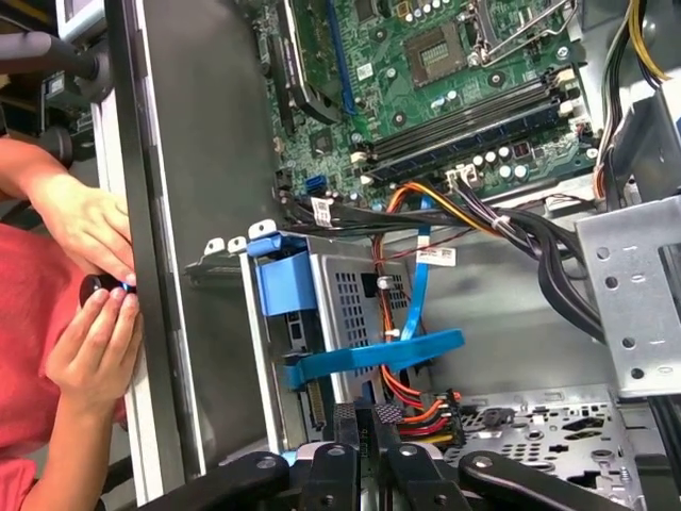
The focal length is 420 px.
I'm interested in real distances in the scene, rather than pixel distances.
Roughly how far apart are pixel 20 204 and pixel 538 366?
0.903m

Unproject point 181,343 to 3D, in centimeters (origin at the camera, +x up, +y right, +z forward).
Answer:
(-4.5, -8.6, 23.1)

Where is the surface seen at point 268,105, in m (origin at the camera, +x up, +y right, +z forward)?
(0.149, -0.067, 0.403)

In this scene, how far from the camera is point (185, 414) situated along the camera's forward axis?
22.6 cm

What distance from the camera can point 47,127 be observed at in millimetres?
2070

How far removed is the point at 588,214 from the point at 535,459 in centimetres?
16.4

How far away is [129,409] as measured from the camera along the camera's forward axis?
0.514m

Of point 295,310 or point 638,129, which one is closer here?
point 638,129

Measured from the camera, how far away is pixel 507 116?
29.1cm

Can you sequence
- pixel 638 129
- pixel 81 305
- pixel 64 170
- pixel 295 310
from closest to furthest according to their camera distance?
pixel 638 129
pixel 295 310
pixel 81 305
pixel 64 170

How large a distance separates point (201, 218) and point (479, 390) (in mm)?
237

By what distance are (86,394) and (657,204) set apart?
54.3cm

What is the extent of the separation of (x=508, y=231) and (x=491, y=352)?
0.382ft

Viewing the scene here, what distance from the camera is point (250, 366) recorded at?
0.298 metres

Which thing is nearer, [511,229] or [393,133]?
[511,229]

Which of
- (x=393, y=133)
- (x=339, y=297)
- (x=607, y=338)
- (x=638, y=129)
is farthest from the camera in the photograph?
(x=393, y=133)

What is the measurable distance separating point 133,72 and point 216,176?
3.19 inches

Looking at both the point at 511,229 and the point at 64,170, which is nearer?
the point at 511,229

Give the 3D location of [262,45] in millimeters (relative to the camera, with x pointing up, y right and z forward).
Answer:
(212, -75, 411)

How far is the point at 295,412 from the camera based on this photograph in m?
0.212

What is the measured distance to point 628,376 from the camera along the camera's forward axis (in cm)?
13.8

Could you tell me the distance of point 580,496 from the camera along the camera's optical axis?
0.095m

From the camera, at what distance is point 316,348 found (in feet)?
0.697
